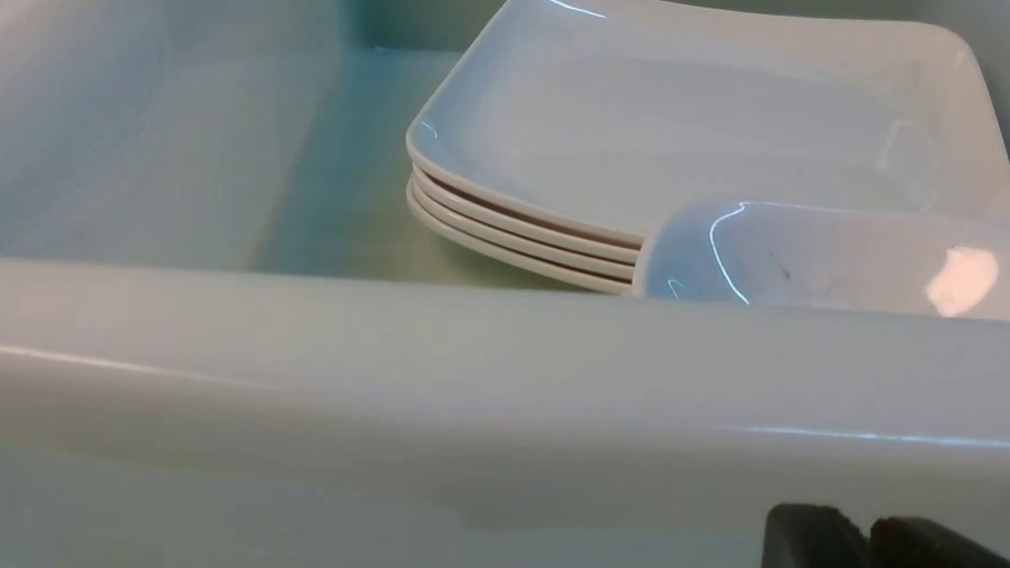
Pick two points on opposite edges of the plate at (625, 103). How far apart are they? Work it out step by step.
Physical size: about 24.0 cm
Edge pixels: (432, 96), (1008, 161)
Size in pixels = sqrt((1008 - 432)^2 + (161 - 96)^2) = 580 px
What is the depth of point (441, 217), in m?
0.373
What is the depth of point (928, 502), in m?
0.129
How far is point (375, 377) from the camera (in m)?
0.129
